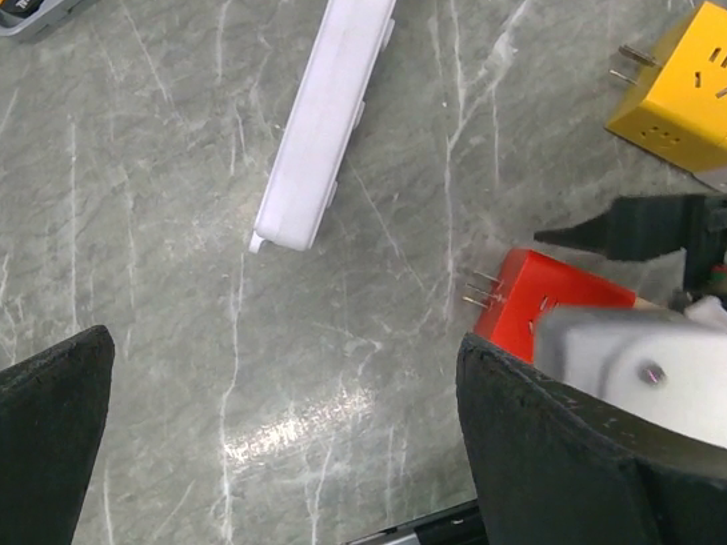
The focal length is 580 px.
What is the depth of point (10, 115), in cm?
35.4
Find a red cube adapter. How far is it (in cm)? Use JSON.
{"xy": [535, 284], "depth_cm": 29.7}
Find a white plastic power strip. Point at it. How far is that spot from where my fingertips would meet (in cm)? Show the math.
Where the fingertips would meet: at (284, 341), depth ≈ 14.9 cm
White plastic power strip: at (354, 33), depth ≈ 26.7 cm
Forward = object depth − fingertip depth = 26.7 − 14.9 = 11.8 cm
Right of the fingertips ≈ 2.8 cm
Down from the fingertips ≈ -12.9 cm
Distance = √(forward² + right² + down²) = √(11.8² + 2.8² + (-12.9)²) = 17.7 cm
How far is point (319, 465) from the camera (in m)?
0.374
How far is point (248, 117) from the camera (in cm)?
35.0
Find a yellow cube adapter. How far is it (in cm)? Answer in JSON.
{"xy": [723, 69], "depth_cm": 28.1}
